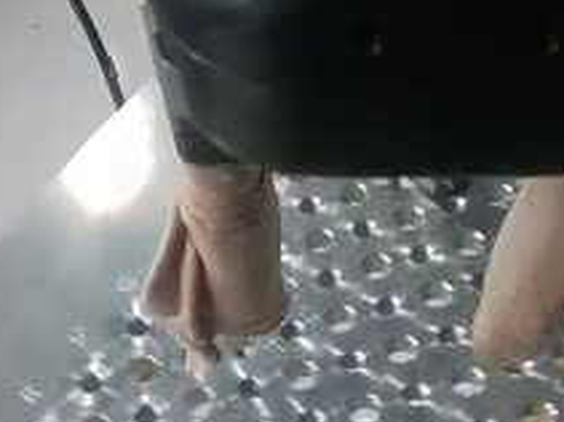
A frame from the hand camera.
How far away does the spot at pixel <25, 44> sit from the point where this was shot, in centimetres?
~142 centimetres
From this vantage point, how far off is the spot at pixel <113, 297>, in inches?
~10 inches
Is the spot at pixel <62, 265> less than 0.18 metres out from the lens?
no
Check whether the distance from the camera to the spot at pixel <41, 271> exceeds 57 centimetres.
no
